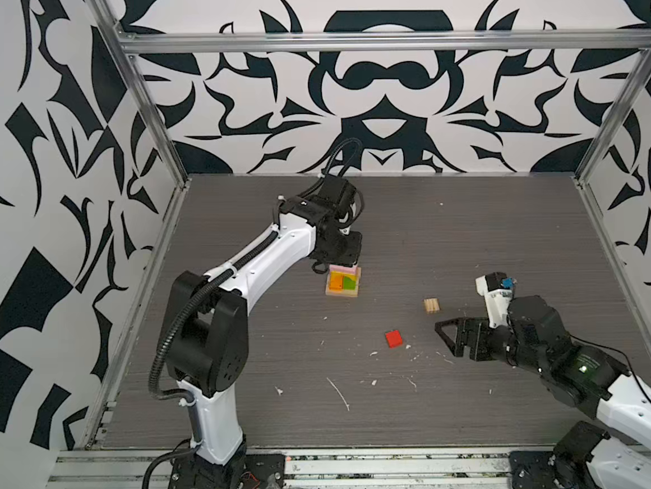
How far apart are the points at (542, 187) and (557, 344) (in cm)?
73.8
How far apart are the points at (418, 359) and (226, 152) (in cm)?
77.3
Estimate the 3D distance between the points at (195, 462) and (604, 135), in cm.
119.1
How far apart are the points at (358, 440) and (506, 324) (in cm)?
35.2
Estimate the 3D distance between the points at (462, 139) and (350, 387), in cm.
72.2
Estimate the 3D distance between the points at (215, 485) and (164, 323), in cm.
34.4
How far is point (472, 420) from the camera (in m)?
0.818
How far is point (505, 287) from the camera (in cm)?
72.3
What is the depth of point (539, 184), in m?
1.244
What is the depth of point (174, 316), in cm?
50.0
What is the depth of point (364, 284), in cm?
99.5
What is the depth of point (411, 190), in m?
1.263
